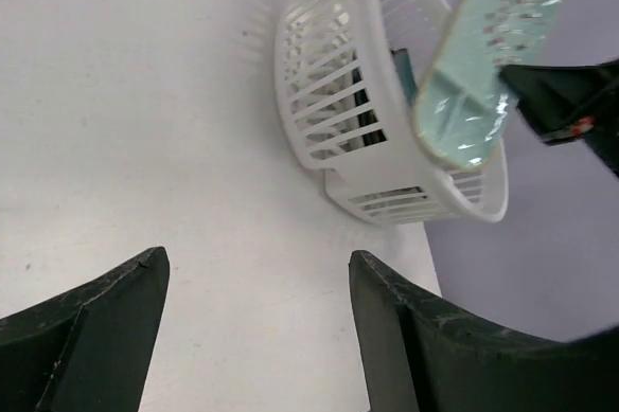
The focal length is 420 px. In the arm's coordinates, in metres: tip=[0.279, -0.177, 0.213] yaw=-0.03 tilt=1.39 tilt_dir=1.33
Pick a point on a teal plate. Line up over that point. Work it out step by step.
Teal plate: pixel (505, 16)
Where the gripper would land: (42, 315)
Error right in the image ~ 0.260 m
Error up in the image ~ 0.287 m
Image right, in the arm's axes = (cos(yaw), sin(yaw)) = (cos(-0.03), sin(-0.03)) = (1.000, -0.030)
Image up, in the arm's axes = (-sin(yaw), cos(yaw)) = (0.030, 1.000)
Move = error right * image right + error up * image up = 0.260 * (1.000, -0.030) + 0.287 * (0.030, 1.000) = (0.269, 0.279) m
Goal = tip + move = (0.279, -0.177) + (0.269, 0.279) = (0.548, 0.102) m
Length of the move = sqrt(0.269**2 + 0.279**2) = 0.388 m
Lined up already (within 0.02 m)? 0.388 >= 0.02, so no
